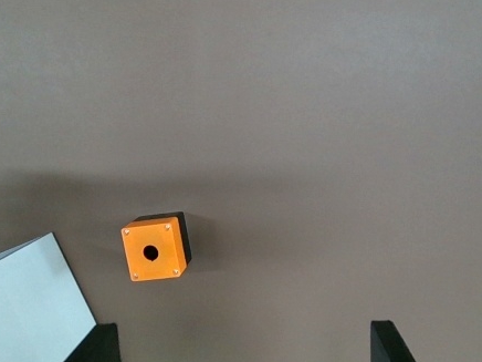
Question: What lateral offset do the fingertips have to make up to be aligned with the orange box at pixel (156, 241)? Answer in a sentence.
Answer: With respect to the gripper tips, the lateral displacement of the orange box at pixel (156, 241) is 145 mm to the left.

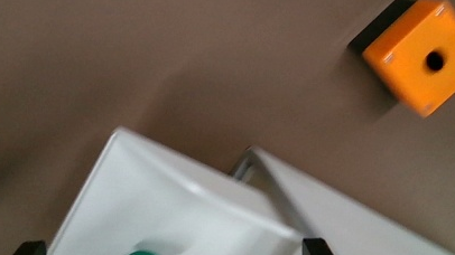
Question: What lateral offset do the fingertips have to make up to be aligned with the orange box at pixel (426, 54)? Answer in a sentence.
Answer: With respect to the gripper tips, the lateral displacement of the orange box at pixel (426, 54) is 207 mm to the right.

